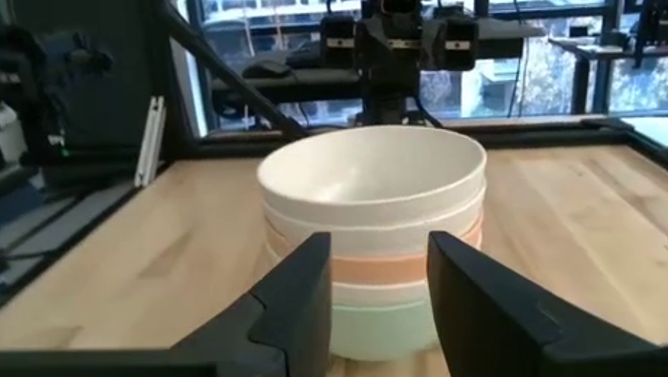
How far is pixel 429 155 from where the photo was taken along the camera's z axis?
35.7 cm

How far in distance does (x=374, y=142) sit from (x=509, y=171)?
1.215 feet

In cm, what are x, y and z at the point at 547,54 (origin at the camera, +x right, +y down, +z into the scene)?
(163.1, -102.6, 351.2)

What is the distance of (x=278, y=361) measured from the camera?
56 mm

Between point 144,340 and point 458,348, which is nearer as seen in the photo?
point 458,348

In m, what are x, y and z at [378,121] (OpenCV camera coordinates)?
(0.070, -0.105, 0.727)

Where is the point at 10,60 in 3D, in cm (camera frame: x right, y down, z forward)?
(-47.4, -18.8, 68.0)

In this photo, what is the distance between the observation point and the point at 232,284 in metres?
0.445

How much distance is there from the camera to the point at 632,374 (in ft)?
0.138

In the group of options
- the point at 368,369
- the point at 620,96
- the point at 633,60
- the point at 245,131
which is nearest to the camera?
the point at 368,369

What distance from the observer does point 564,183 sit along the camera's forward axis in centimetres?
61.6

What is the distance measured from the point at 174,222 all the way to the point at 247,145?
0.264 m

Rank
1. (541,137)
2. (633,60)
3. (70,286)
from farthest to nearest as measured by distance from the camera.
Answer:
1. (633,60)
2. (541,137)
3. (70,286)

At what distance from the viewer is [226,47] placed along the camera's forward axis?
3922 mm

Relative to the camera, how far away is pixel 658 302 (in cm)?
37.9

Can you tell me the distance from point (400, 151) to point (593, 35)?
2.809m

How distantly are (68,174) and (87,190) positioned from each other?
12.7 cm

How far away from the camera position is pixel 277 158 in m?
0.333

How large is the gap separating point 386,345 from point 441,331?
21.3cm

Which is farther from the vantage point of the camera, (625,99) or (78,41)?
(625,99)

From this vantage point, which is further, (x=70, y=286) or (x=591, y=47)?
(x=591, y=47)

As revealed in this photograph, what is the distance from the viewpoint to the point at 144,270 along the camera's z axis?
0.482 meters

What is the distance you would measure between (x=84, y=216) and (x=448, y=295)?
0.630 metres
